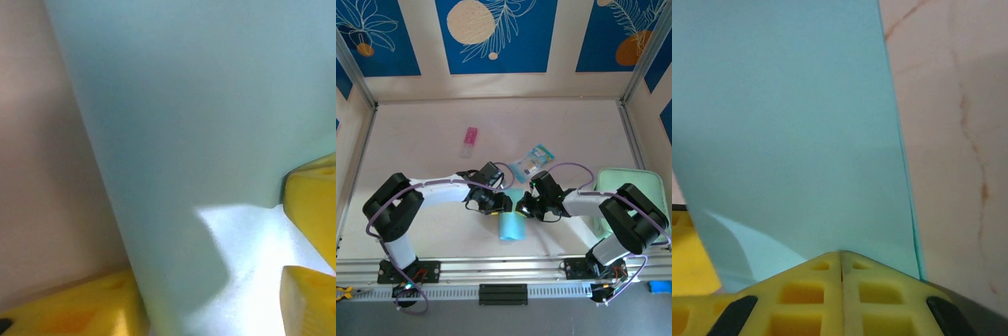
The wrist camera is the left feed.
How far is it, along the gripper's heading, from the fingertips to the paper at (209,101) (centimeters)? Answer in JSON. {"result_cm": 1.2}
